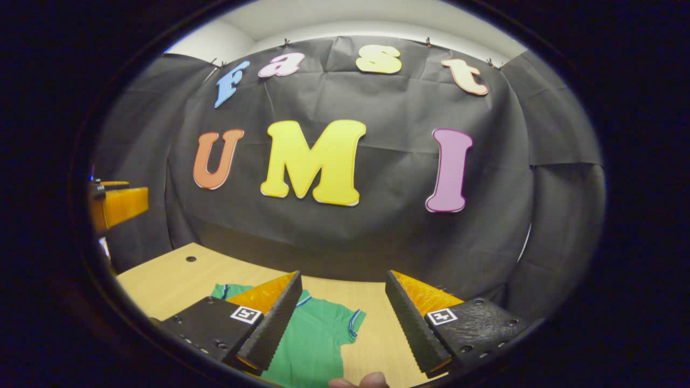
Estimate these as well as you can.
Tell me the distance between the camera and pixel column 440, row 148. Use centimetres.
47.8

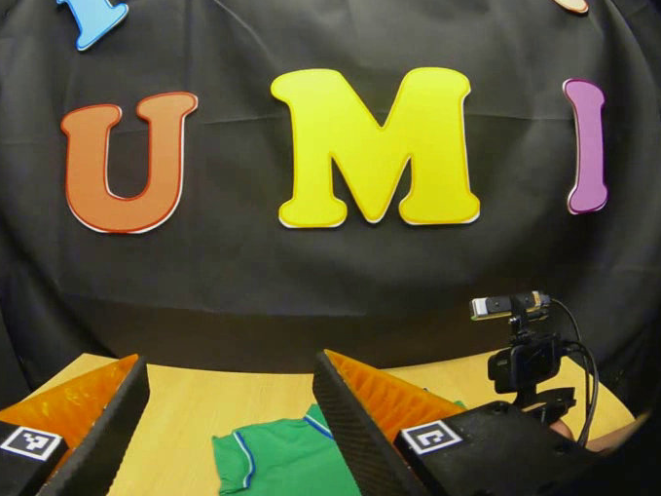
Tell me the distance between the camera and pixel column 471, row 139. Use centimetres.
48.9

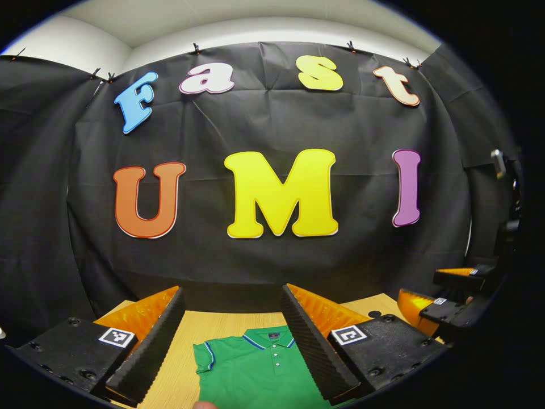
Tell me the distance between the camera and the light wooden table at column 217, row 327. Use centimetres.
43.1

